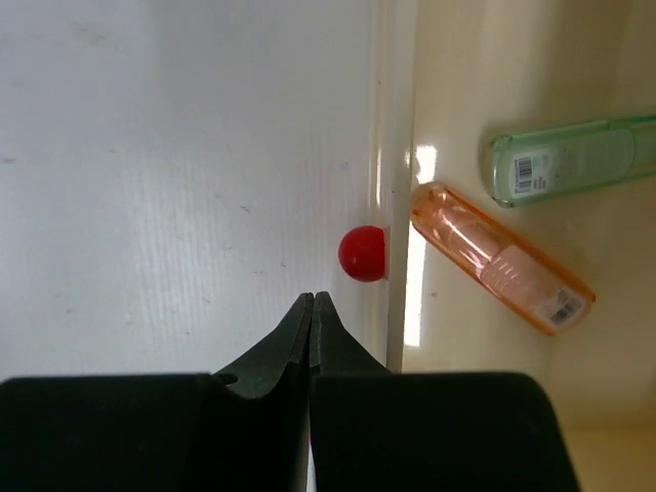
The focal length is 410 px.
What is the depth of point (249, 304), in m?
0.19
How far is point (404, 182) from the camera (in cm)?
16.1
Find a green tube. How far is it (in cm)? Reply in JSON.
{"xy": [574, 159], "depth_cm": 15.8}
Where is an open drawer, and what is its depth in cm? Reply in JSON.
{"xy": [482, 83], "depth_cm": 15.2}
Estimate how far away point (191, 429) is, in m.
0.03
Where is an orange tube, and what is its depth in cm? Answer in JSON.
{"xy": [502, 262], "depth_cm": 17.2}
